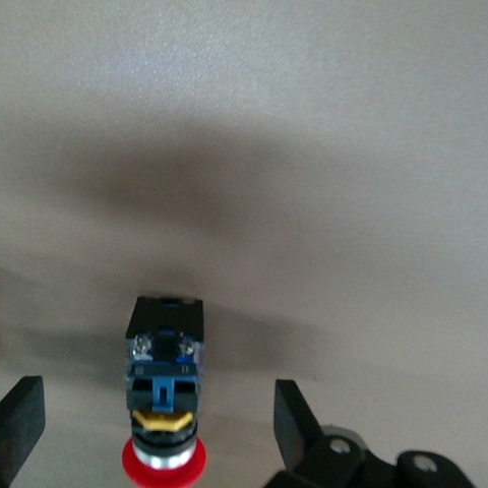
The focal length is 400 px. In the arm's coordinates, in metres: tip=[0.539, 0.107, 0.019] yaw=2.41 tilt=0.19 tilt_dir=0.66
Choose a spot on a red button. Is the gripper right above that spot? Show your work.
Red button: at (163, 408)
Going straight down, the gripper lands at: (162, 388)
Gap right in the picture ≈ 0.001 m
Gap up in the picture ≈ 0.000 m
Picture right, in the arm's axes = (cos(yaw), sin(yaw)) = (cos(2.41), sin(2.41)) = (-0.744, 0.668)
Picture up, in the arm's axes = (-sin(yaw), cos(yaw)) = (-0.668, -0.744)
Move = gap right × picture right + gap up × picture up = 0.001 × (-0.744, 0.668) + 0.000 × (-0.668, -0.744) = (-0.001, 0.001) m
Target = tip + move = (0.539, 0.107) + (-0.001, 0.001) = (0.538, 0.108) m
Length of the move = √((-0.001)² + 0.001²) = 0.001 m
Lined up (within 0.02 m)? 0.001 < 0.02, so yes
